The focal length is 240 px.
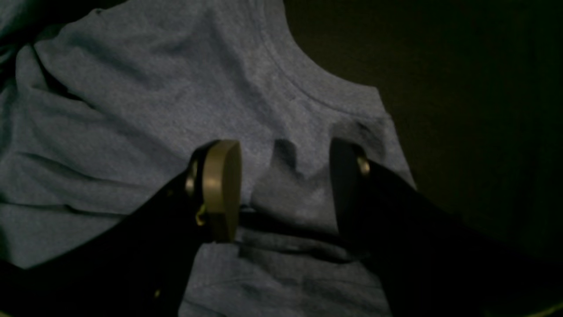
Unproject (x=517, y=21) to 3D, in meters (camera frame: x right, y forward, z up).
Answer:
(0.195, 0.196, 0.114)

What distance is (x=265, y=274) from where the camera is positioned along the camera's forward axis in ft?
0.562

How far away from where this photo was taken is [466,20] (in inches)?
7.80

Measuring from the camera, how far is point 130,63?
0.700ft

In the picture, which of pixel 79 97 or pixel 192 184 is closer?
pixel 192 184

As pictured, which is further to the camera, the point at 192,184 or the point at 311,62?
the point at 311,62

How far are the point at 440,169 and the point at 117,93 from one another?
0.274 m

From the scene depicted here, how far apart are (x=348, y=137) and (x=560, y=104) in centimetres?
16.8

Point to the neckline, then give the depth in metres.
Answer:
(307, 88), 0.196 metres

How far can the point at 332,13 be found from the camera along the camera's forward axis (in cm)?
20.8

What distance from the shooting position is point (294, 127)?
191mm

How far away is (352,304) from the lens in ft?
0.515

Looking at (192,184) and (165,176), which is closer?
(192,184)

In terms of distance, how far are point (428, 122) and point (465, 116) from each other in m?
0.028

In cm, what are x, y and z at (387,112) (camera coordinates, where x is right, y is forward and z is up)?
(8.4, 19.1, 3.6)

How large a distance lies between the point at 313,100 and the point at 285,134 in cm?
3.7

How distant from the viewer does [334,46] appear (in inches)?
8.02

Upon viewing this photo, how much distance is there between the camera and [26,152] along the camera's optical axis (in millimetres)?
211
